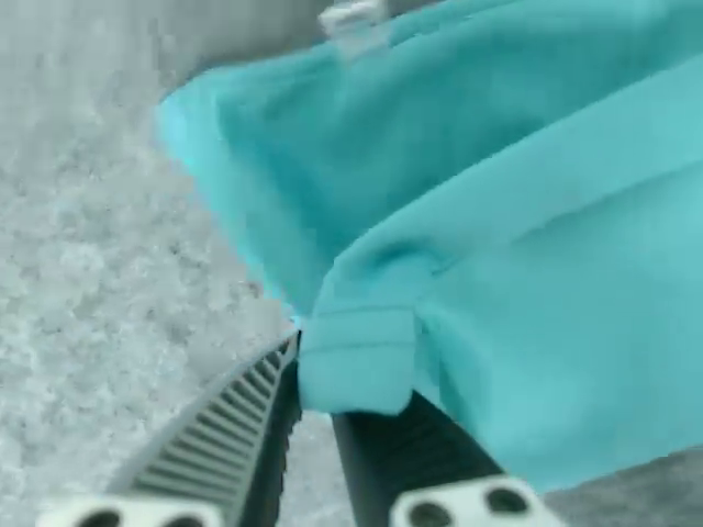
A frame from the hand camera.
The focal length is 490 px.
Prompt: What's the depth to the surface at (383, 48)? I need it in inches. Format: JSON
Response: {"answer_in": 5.0}

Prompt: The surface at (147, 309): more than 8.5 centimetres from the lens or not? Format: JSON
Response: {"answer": true}

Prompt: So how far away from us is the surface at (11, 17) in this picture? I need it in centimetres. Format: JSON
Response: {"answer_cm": 12.7}

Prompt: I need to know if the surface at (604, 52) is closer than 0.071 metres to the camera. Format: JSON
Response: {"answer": false}

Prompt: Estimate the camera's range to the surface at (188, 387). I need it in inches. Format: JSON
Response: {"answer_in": 6.4}

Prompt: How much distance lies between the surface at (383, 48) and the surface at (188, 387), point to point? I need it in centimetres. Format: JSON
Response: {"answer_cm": 11.9}

